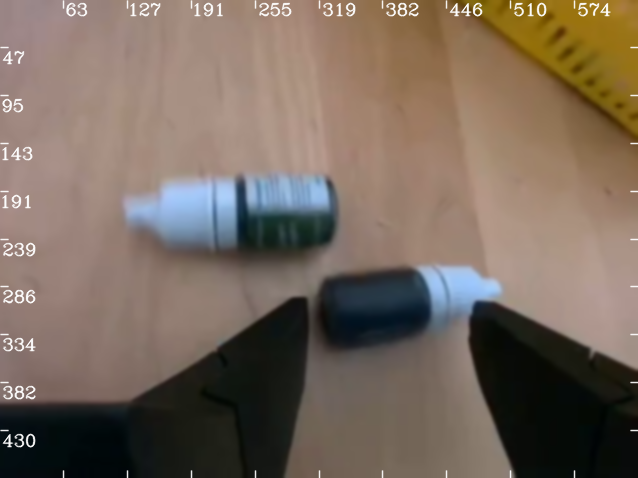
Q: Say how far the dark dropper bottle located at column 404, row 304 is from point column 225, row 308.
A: Straight line: 4.3 centimeters.
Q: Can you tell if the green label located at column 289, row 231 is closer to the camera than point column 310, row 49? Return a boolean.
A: True
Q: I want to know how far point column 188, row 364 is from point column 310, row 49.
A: The distance is about 9.7 centimeters.
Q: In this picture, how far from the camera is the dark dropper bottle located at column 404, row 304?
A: Roughly 9.9 centimeters from the viewpoint.
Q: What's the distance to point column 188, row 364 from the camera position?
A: It's 10.2 centimeters away.
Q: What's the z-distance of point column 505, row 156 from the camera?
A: Roughly 14.1 centimeters from the viewpoint.
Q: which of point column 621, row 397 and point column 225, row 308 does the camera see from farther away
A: Point column 225, row 308, I'd say.
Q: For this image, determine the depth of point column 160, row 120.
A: 11.6 centimeters, roughly.
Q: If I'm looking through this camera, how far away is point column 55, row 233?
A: That's 10.2 centimeters.
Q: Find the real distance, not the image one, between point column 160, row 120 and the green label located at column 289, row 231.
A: Close to 4.9 centimeters.
